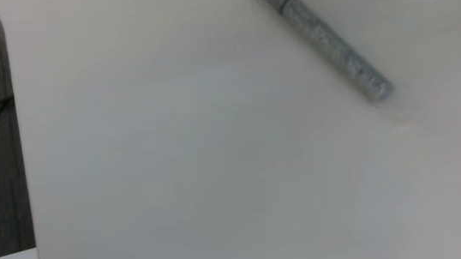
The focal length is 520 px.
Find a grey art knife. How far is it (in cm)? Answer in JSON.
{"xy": [326, 49], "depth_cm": 30.3}
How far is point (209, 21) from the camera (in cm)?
32.2
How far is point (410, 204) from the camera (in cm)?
27.7
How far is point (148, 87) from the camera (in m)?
0.312
